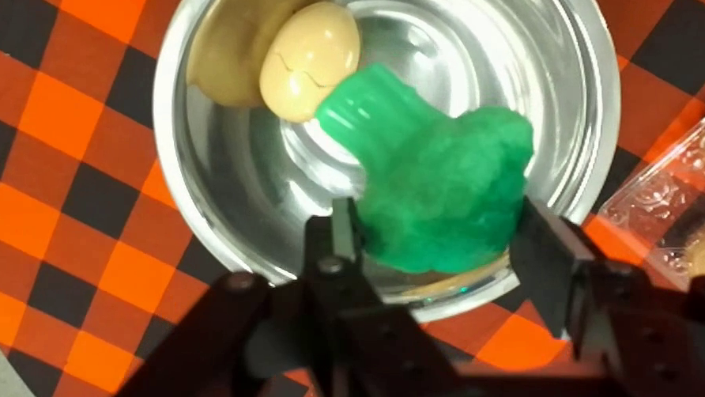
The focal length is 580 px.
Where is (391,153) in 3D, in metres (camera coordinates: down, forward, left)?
(-0.013, 0.161, -0.011)

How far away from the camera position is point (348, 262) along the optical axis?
12.9cm

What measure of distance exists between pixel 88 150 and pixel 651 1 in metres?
0.32

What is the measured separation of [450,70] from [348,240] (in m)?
0.19

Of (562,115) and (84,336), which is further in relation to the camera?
(84,336)

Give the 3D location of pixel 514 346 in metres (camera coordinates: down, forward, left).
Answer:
(0.097, 0.390, -0.106)

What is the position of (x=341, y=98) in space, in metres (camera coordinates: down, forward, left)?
(-0.030, 0.171, 0.003)

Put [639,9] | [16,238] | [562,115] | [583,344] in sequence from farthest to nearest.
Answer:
1. [16,238]
2. [639,9]
3. [562,115]
4. [583,344]

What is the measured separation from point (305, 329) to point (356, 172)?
0.698 ft

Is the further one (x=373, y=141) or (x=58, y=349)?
(x=58, y=349)

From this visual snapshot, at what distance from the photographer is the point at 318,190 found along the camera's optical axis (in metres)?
0.33

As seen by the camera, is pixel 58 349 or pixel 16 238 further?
pixel 58 349

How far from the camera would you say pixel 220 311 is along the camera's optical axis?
0.11 meters

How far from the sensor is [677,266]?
0.32 metres

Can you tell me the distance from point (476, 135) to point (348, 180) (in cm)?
18.3

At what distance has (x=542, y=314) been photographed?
0.15 metres

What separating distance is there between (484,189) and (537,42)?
0.439 ft

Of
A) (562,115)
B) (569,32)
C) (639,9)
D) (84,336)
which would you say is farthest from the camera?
(84,336)

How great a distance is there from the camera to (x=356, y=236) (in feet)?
0.48

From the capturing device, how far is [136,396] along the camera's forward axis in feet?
0.29

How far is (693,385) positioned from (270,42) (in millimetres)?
243

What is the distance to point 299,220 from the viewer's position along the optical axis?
0.32 meters

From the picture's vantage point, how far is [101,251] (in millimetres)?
373
